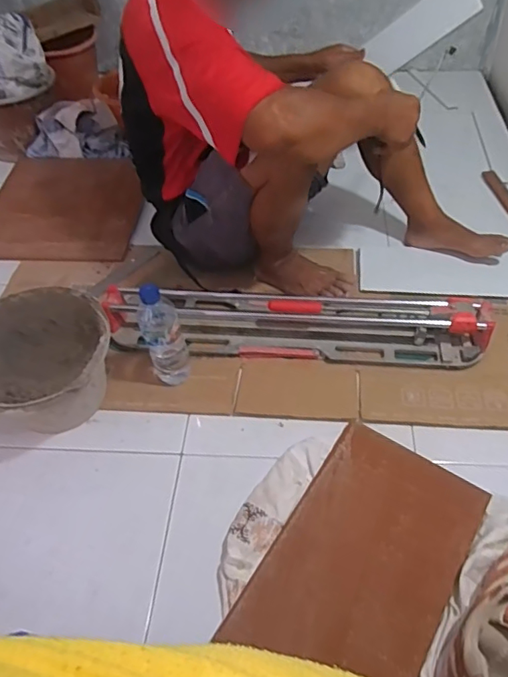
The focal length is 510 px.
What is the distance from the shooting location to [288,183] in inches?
32.55

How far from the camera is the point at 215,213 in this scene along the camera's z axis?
0.904 m

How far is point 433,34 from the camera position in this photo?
1.058 meters

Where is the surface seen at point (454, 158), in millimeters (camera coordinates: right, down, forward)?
(557, -499, 1371)

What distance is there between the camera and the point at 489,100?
161.0 cm

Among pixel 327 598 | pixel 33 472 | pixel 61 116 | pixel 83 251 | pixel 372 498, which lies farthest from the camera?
pixel 61 116

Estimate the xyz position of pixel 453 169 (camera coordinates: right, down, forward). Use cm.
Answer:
(53.7, -45.4, 133.2)

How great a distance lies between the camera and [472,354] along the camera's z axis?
94.9 cm

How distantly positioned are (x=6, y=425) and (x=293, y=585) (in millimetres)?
570

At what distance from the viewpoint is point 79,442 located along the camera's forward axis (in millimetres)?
918

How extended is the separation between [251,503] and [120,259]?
2.191 feet

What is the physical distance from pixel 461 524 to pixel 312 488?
9.06 inches

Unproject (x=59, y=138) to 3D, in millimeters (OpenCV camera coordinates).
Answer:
(-545, -562, 1449)

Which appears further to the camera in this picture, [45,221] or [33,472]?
[45,221]

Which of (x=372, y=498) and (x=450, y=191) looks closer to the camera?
(x=372, y=498)

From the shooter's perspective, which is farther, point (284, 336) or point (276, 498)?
point (284, 336)

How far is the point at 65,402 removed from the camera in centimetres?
85.2

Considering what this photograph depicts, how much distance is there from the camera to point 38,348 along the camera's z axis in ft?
3.083

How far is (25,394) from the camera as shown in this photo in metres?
0.783

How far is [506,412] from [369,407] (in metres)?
0.239

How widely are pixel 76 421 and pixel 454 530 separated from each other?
64.6 centimetres

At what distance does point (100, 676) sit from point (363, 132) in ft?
2.692

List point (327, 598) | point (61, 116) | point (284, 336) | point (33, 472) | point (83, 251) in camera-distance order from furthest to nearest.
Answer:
point (61, 116) → point (83, 251) → point (284, 336) → point (33, 472) → point (327, 598)
